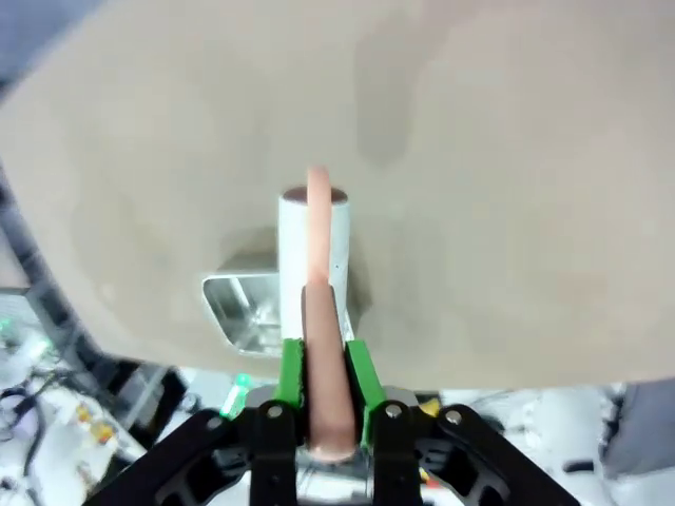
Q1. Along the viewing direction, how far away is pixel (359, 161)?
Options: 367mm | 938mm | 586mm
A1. 367mm

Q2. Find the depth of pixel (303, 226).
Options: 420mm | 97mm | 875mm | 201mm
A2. 201mm

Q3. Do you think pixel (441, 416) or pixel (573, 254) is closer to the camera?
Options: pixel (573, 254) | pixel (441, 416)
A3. pixel (441, 416)

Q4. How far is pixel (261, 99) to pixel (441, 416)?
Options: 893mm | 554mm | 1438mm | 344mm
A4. 344mm

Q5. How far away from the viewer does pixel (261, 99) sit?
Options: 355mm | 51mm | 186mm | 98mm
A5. 355mm

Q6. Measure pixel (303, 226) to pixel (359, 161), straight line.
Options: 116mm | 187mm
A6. 187mm

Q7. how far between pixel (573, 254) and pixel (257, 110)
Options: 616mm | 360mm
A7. 360mm

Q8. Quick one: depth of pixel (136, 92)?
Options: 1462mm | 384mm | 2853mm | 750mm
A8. 384mm

